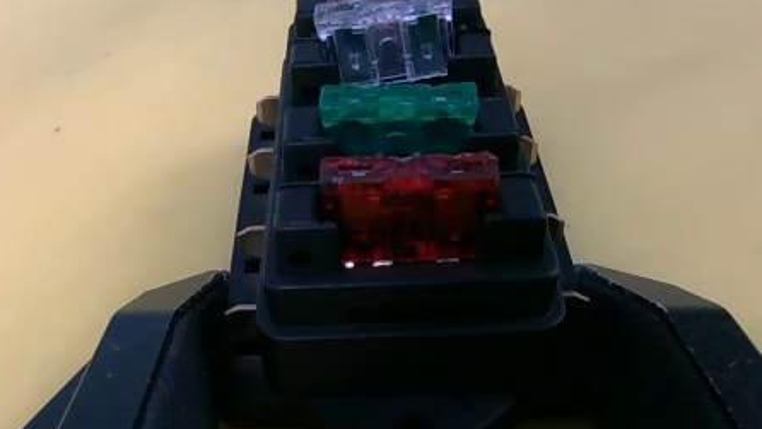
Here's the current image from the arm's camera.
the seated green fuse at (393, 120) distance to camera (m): 0.095
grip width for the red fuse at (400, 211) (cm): 1.3
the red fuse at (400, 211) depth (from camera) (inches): 3.3
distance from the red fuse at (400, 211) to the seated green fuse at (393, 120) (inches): 0.7
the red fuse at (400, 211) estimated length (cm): 2.1
